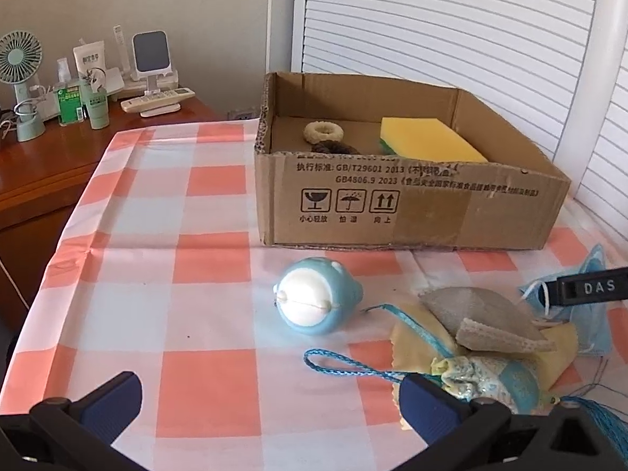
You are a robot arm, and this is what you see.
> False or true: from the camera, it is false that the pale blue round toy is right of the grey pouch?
True
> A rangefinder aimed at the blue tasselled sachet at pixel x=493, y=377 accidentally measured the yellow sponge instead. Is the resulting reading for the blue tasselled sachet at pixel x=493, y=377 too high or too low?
Too high
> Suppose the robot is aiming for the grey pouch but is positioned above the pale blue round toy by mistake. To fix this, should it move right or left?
Right
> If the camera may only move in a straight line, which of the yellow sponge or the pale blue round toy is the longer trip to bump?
The yellow sponge
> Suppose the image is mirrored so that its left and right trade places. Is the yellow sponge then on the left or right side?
Left
